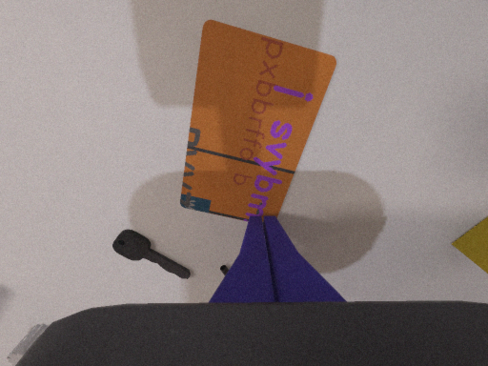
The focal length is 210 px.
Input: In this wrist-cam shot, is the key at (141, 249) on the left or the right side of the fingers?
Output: Left
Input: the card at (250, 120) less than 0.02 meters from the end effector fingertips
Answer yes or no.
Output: No
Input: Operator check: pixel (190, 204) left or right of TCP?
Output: Left
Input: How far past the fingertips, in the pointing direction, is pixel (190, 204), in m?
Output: Roughly 0.006 meters
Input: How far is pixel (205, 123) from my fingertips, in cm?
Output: Roughly 5.8 centimeters
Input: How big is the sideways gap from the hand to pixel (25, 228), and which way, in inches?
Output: 5.6 inches to the left
